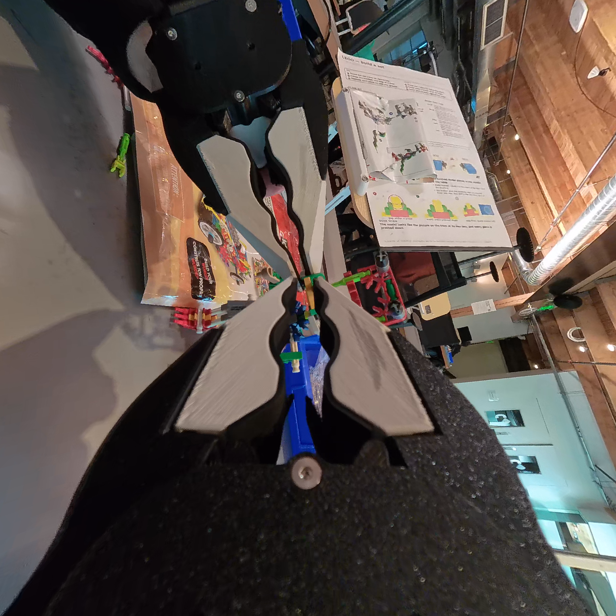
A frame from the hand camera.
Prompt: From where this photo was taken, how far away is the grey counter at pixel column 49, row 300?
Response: Around 0.18 meters.

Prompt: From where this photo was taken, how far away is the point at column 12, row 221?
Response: Around 0.17 meters.

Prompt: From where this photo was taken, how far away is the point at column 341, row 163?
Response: Around 2.12 meters.

